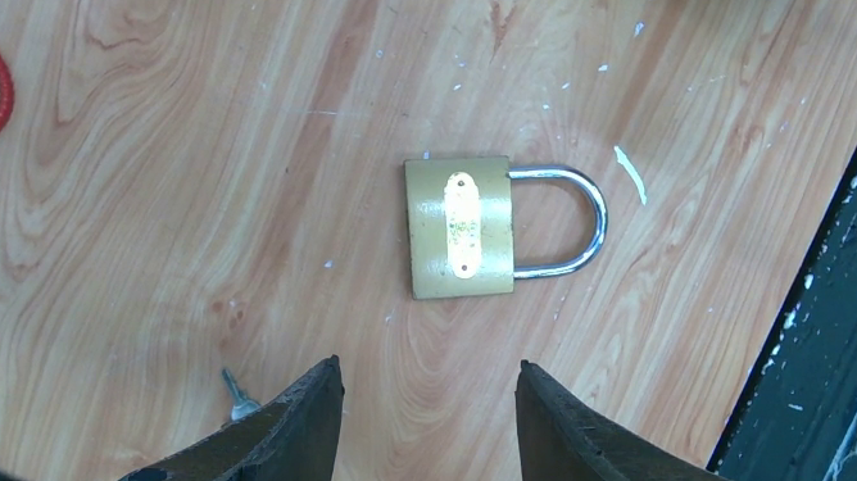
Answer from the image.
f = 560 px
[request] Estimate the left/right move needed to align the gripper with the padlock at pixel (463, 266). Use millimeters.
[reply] About 15 millimeters to the right, I think.
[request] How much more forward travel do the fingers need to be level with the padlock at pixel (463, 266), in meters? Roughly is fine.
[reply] The padlock at pixel (463, 266): 0.10 meters.
